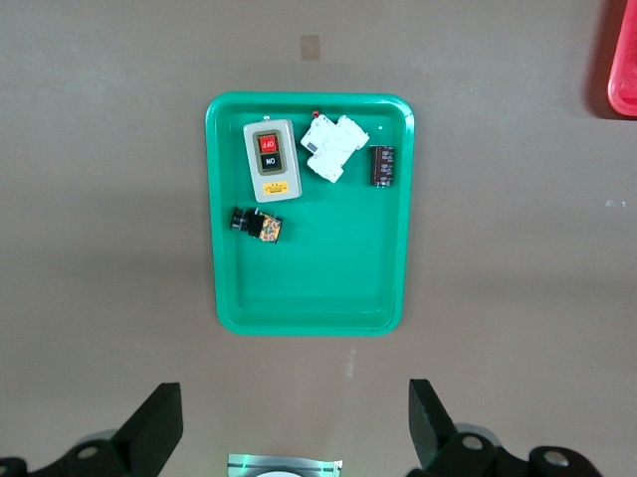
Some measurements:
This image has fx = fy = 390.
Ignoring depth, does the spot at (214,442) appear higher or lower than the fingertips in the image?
The spot at (214,442) is lower in the image.
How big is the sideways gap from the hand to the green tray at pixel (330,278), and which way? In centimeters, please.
I'd say 2.3 centimeters right.
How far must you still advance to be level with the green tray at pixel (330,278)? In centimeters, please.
40.1 centimeters forward.
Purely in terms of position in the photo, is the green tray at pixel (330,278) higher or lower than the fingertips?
The green tray at pixel (330,278) is higher in the photo.
